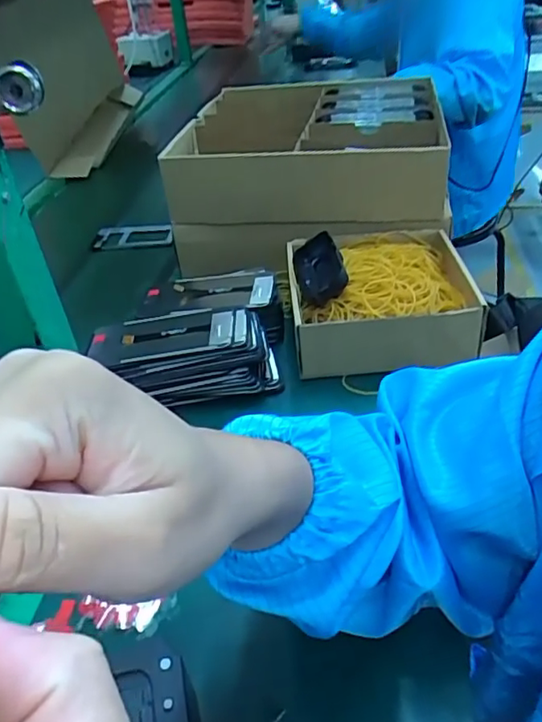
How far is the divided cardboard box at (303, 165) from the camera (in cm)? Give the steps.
Edge pixels: (162, 181), (449, 162)
True span: about 42.8 cm
Apparent span = sqrt((449 - 162)^2 + (181 - 162)^2) = 288 px
Focal length: about 570 px
Distance = focal length * true span / apparent span = 570 * 42.8 / 288 = 84.7 cm
